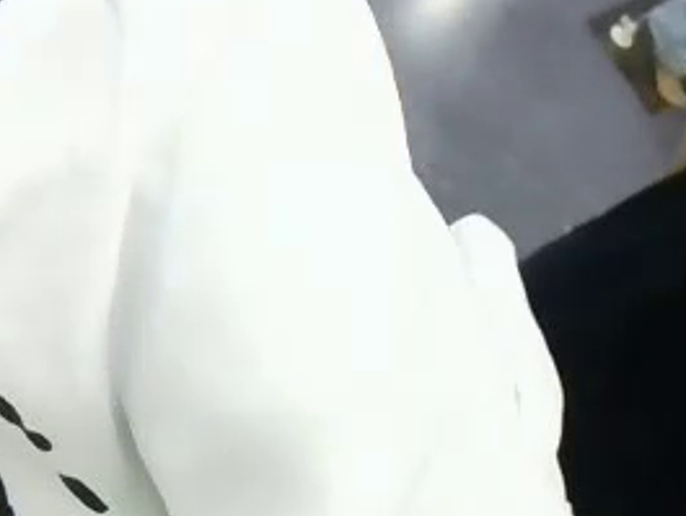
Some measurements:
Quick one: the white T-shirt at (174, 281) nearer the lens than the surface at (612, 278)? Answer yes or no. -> yes
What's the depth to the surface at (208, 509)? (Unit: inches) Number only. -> 5
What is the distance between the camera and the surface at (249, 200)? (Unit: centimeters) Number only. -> 12
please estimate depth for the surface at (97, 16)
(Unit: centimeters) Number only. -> 12
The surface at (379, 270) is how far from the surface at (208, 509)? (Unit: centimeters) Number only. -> 4
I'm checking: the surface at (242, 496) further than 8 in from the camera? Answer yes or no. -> no
